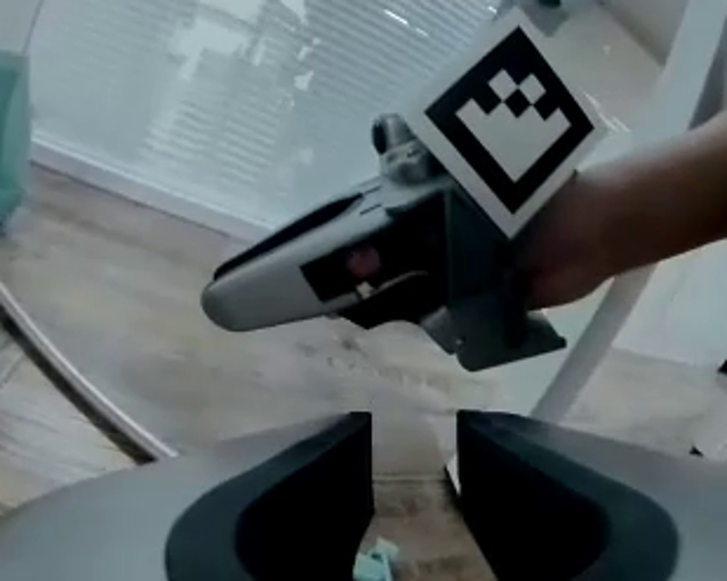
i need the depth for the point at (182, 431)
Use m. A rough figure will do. 0.32 metres.
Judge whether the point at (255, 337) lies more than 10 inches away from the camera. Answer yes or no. Yes.
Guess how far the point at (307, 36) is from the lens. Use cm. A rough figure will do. 60 centimetres.
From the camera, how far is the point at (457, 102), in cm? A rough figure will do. 11 centimetres.
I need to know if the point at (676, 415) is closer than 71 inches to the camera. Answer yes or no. Yes.
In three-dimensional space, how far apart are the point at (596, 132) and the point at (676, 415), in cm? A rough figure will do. 112 centimetres.
